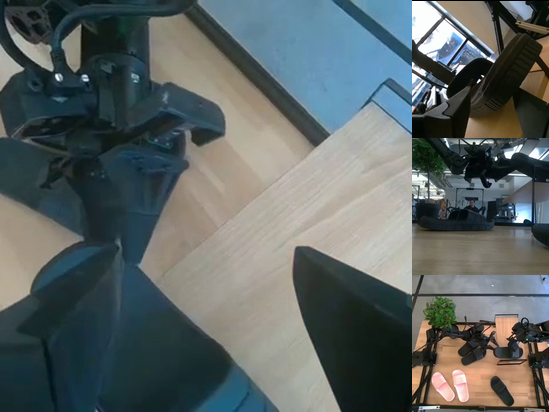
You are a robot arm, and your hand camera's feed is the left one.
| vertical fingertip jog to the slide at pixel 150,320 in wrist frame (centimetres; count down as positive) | 12 |
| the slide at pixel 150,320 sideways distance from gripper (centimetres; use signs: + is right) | -3 |
